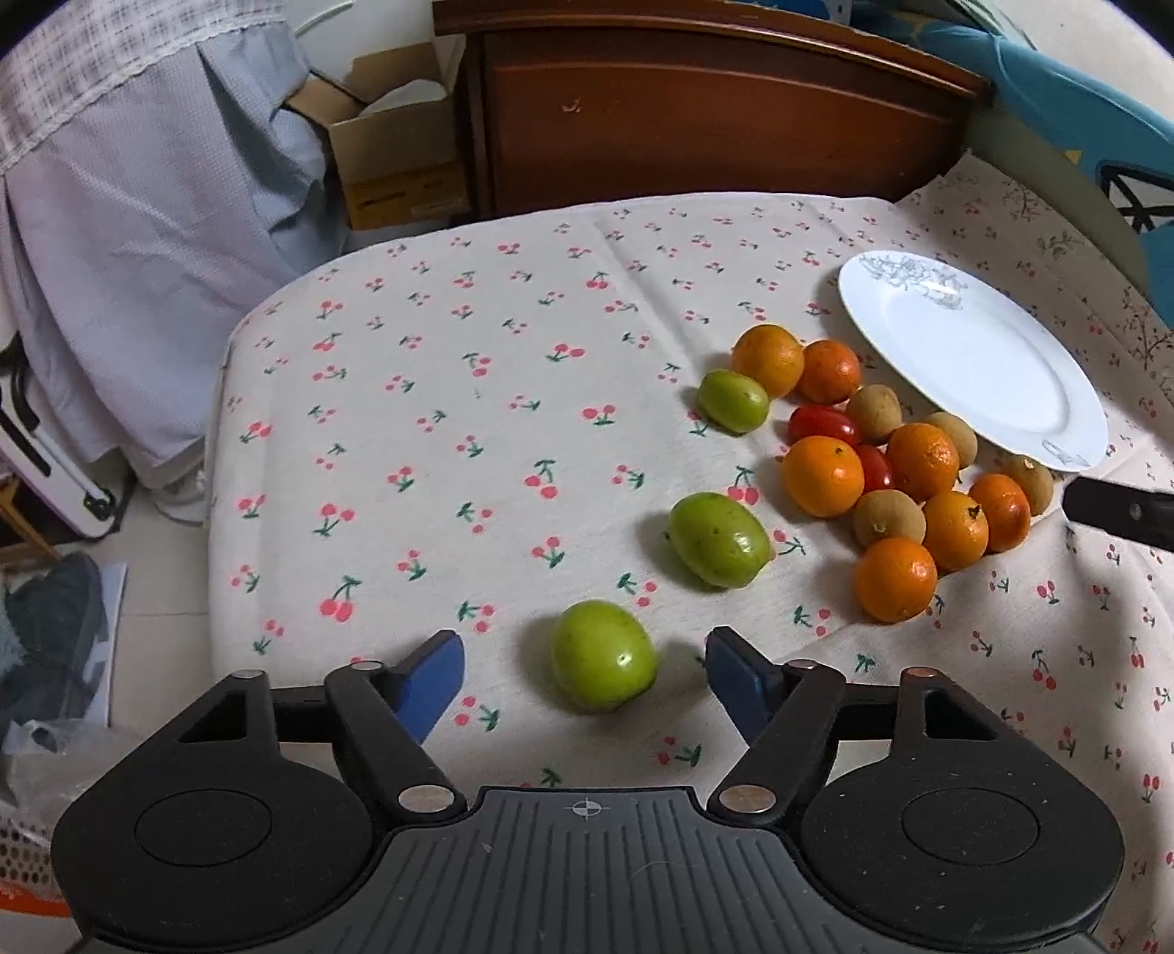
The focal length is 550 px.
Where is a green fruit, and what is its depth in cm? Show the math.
Position in the image: (602, 663)
Opposite edges: (575, 603), (625, 704)
Span in the image = sqrt((625 - 575)**2 + (704 - 603)**2) = 113 px
True span ~ 3.2 cm
Distance = focal length * true span / span in the image = 550 * 3.2 / 113 = 15.6 cm
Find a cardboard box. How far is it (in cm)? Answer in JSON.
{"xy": [395, 154], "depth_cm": 43.4}
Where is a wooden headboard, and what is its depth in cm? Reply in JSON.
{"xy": [698, 102], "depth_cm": 33.7}
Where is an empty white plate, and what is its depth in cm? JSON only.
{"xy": [976, 367], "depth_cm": 26.4}
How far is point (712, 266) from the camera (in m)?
0.308
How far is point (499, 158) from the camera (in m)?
0.359
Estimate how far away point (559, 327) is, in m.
0.269
